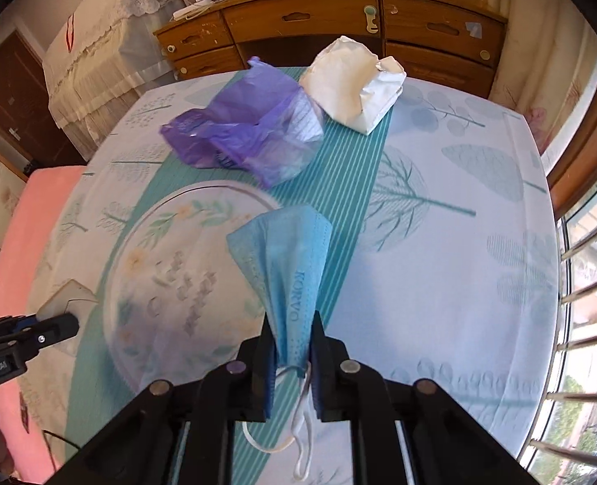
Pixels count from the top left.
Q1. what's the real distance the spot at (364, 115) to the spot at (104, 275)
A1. About 29.4 cm.

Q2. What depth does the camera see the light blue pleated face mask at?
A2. About 10.9 cm.

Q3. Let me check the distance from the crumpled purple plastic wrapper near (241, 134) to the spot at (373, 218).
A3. About 11.1 cm.

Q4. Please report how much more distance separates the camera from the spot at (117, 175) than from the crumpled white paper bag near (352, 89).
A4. About 9.3 cm.

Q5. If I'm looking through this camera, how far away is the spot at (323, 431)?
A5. About 12.2 cm.

